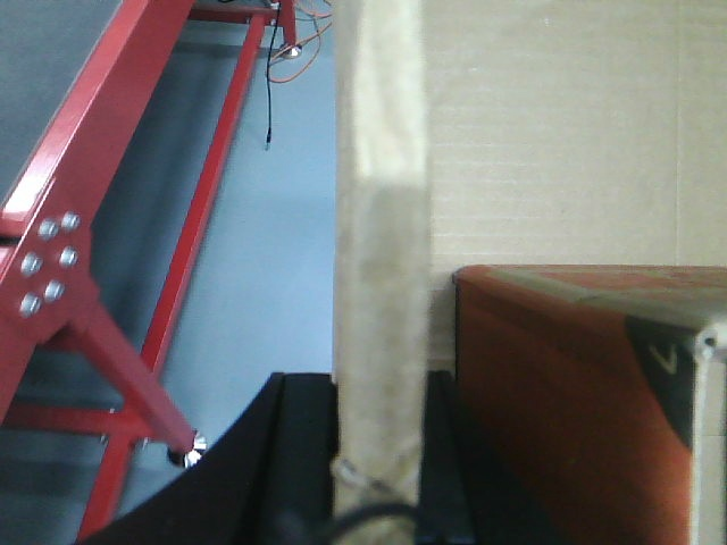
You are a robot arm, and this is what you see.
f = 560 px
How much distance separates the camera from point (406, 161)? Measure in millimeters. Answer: 72 millimeters
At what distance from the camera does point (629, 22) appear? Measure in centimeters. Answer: 26.6 centimeters
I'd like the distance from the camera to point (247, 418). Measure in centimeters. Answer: 9.1 centimeters
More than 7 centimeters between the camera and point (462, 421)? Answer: yes
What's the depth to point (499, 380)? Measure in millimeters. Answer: 149 millimeters
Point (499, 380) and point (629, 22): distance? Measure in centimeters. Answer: 20.5 centimeters
